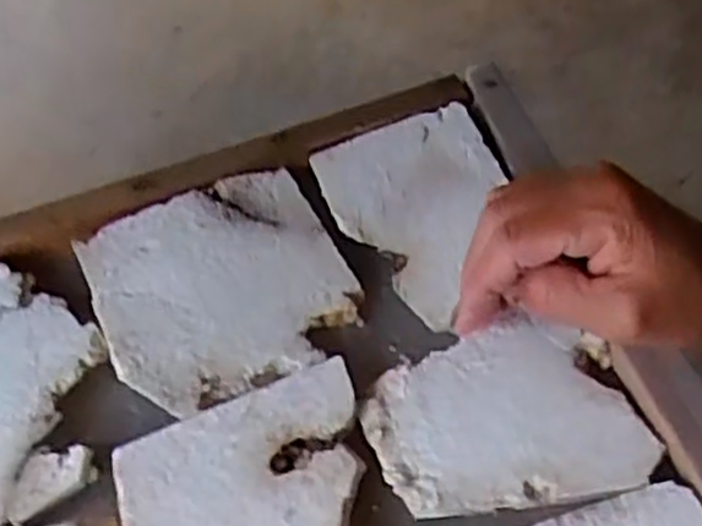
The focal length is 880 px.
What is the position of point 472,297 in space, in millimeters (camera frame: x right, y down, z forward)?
(48, 14, 348)

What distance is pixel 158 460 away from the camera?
0.37 metres

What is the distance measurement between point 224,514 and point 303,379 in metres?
0.07

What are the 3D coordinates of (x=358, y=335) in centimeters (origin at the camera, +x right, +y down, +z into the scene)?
(0.3, 3.3, 40.1)

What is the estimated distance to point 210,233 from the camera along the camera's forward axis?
1.369 ft

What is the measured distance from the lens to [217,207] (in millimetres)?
425

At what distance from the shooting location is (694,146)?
149.9 cm

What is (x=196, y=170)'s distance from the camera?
44.7cm

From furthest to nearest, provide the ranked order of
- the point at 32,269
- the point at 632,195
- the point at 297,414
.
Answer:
the point at 32,269
the point at 297,414
the point at 632,195

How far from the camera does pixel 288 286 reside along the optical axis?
0.40 m

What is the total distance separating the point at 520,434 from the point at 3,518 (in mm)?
212

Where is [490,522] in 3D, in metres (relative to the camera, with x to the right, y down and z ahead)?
(0.056, 0.104, 0.349)

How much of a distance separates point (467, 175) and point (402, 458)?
0.14 m

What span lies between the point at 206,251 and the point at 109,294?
0.05m

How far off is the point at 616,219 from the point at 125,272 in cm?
22.1

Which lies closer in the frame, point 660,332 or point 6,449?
point 660,332

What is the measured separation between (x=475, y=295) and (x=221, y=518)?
134 millimetres

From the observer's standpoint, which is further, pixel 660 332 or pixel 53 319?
pixel 53 319

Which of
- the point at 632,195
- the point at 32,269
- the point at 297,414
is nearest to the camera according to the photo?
the point at 632,195

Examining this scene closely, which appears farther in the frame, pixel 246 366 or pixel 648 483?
pixel 246 366

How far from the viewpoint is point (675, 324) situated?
34.0 cm

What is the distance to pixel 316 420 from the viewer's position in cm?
36.9

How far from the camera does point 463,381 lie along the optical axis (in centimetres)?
37.1
